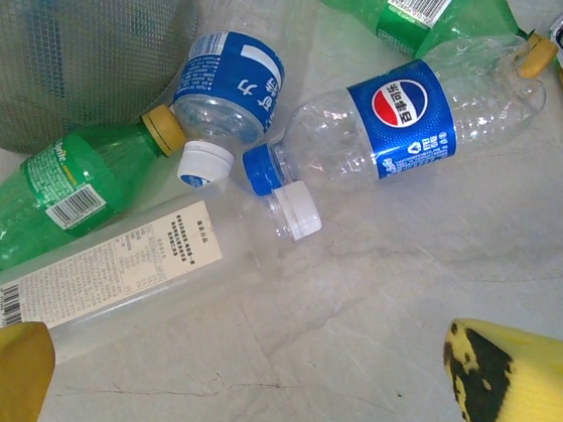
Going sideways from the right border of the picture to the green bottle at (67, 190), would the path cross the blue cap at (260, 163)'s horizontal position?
yes
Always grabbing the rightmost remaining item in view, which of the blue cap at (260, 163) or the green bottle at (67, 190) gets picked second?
the green bottle
